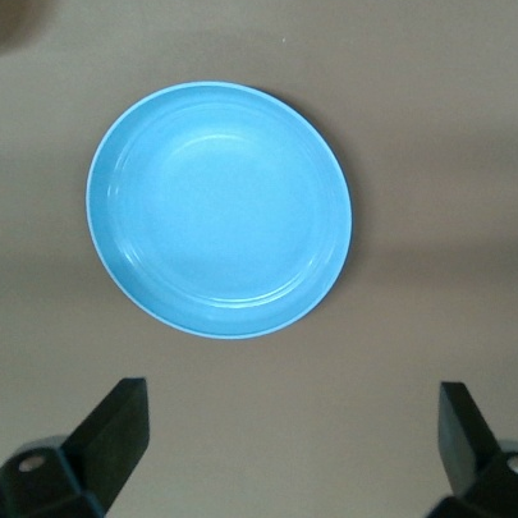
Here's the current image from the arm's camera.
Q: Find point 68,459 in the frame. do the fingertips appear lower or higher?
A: higher
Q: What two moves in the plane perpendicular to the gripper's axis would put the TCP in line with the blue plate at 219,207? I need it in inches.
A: left 2.9; up 1.5
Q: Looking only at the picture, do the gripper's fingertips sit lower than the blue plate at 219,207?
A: yes
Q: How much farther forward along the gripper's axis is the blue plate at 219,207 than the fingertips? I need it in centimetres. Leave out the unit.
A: 22.6
